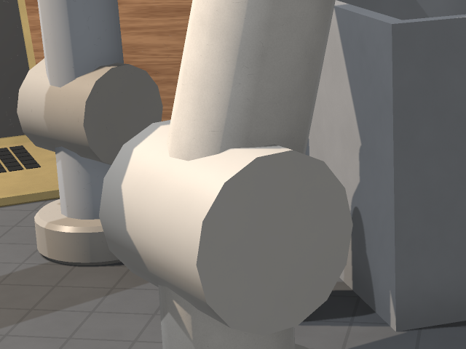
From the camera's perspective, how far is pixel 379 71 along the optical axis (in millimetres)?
783

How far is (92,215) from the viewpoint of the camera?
38.89 inches

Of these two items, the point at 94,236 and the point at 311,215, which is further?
the point at 94,236

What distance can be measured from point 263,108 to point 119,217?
108mm

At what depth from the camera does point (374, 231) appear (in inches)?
32.66

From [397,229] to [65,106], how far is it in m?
0.314

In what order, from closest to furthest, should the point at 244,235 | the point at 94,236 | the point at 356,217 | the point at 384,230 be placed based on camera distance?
the point at 244,235 → the point at 384,230 → the point at 356,217 → the point at 94,236

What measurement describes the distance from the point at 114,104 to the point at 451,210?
0.308m

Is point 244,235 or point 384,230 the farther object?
point 384,230

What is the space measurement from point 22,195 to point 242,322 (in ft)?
2.005

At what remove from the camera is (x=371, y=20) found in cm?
78.6

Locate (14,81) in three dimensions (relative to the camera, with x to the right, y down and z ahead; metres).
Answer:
(-0.266, -0.113, 1.388)

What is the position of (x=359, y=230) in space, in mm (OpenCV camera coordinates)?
(96, 43, 861)

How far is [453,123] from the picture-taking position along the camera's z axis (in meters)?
0.782

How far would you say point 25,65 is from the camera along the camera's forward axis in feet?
4.578

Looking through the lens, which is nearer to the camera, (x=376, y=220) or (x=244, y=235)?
(x=244, y=235)

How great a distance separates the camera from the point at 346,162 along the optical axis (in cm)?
87.0

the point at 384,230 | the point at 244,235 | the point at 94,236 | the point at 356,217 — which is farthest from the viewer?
the point at 94,236

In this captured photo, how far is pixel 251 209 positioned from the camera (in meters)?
0.586

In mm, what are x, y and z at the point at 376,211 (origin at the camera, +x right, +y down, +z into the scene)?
(104, 27, 821)

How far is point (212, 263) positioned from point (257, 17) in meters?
0.130

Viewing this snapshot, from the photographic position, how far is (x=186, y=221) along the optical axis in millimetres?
584

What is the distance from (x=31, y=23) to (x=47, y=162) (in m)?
0.341
